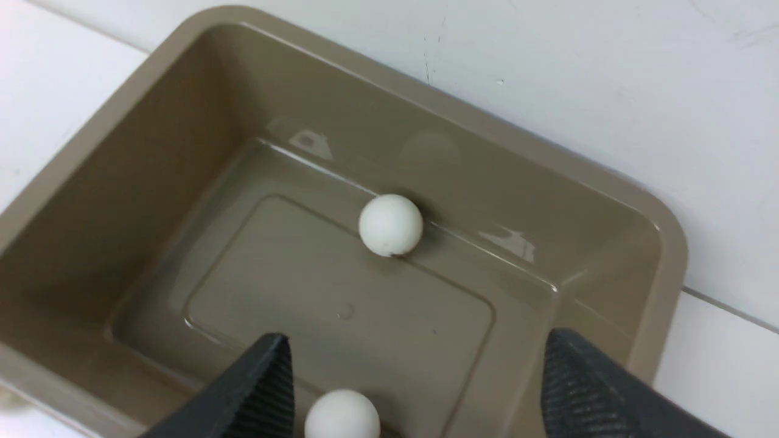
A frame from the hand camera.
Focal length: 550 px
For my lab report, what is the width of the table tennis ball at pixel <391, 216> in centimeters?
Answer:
4.0cm
